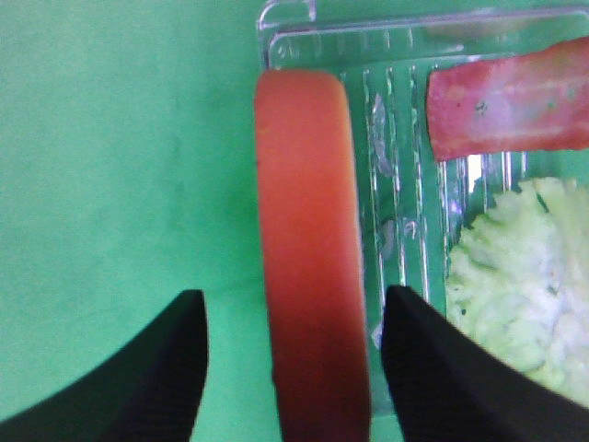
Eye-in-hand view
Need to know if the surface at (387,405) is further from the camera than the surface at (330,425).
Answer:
yep
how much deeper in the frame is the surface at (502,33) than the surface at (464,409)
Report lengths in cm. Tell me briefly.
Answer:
About 13.7 cm.
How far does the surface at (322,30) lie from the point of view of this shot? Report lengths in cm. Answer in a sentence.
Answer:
Its depth is about 21.0 cm.
